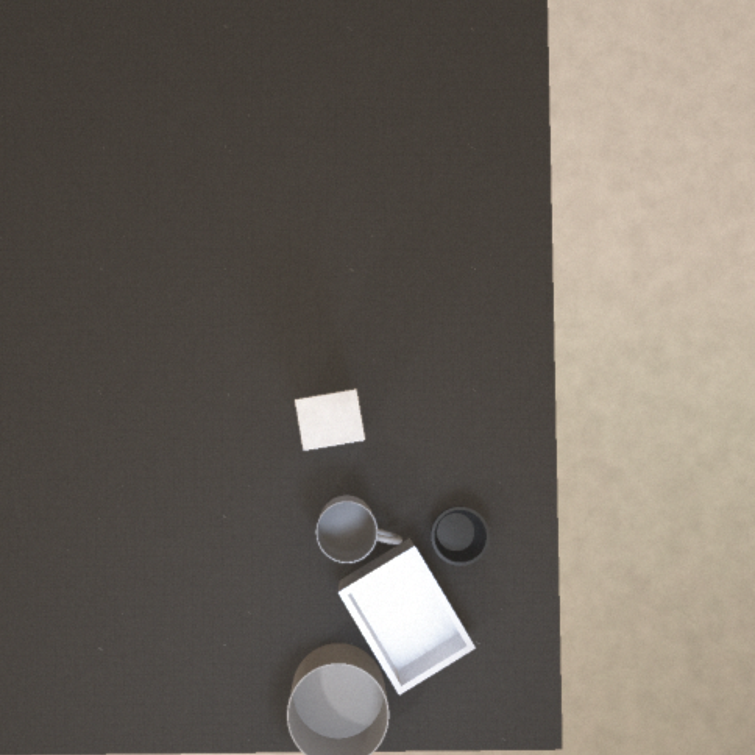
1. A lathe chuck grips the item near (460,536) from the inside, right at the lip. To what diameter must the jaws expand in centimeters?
7.9
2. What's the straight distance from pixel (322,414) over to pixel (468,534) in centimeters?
34.1
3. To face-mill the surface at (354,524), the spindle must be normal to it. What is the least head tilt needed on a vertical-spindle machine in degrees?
0
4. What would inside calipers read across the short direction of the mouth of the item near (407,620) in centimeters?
11.3
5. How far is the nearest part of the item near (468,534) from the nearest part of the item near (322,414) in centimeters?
16.7
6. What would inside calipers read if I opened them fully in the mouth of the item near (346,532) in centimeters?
8.6
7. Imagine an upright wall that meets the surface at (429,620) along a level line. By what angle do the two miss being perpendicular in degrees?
0
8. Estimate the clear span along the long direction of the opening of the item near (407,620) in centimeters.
15.4
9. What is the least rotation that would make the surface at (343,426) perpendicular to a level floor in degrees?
90
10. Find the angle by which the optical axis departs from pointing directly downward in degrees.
7
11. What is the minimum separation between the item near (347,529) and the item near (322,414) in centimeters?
8.5
